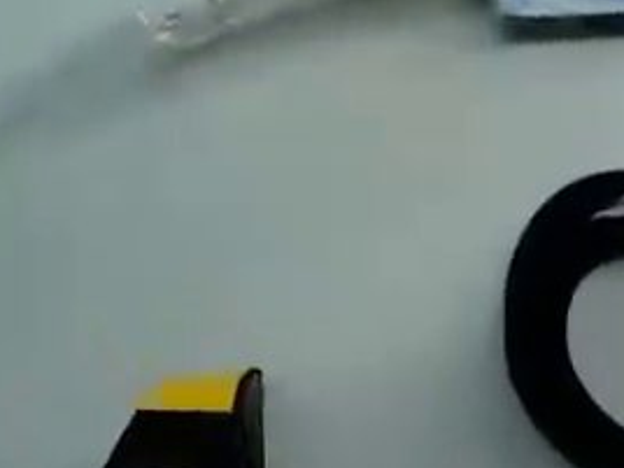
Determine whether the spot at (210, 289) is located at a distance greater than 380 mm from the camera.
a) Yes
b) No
b)
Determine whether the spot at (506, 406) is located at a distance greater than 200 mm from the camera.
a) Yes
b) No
b)
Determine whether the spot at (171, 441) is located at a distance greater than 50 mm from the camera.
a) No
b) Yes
b)
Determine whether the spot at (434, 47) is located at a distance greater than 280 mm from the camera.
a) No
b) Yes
a)
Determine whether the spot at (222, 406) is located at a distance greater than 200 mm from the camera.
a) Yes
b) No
b)
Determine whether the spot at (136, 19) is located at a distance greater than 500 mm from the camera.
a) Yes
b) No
b)
